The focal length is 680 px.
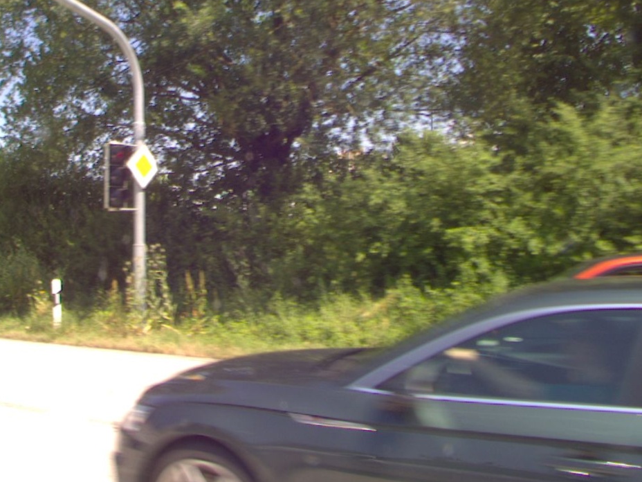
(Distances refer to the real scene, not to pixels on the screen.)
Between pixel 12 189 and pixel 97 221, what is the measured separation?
16.6 feet

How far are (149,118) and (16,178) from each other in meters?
4.78

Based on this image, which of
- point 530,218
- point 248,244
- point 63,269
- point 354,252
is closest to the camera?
point 530,218

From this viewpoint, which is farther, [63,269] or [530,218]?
[63,269]

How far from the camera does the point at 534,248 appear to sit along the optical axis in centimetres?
1152

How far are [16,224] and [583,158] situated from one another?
1420 centimetres

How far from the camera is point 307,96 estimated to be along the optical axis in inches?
587

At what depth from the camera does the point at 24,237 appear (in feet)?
56.7

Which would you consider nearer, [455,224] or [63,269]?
[455,224]

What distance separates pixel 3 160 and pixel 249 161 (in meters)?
7.80

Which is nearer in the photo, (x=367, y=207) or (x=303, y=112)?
(x=367, y=207)

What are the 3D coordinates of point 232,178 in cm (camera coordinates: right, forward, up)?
(-227, 1733, 154)

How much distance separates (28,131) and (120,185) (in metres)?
5.55

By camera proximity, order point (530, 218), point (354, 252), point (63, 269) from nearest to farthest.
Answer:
point (530, 218) → point (354, 252) → point (63, 269)

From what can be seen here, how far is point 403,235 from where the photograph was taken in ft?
42.4

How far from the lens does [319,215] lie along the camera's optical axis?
47.4ft

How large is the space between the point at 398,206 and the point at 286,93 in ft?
13.7

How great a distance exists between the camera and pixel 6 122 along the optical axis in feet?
54.3

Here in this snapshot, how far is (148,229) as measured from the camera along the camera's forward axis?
50.0 feet

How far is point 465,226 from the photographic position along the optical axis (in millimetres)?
12771

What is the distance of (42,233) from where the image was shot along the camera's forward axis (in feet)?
57.0

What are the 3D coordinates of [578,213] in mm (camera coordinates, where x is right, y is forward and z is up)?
(4227, 12411, 447)

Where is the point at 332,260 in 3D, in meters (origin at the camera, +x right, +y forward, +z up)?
(0.19, 13.34, -0.37)
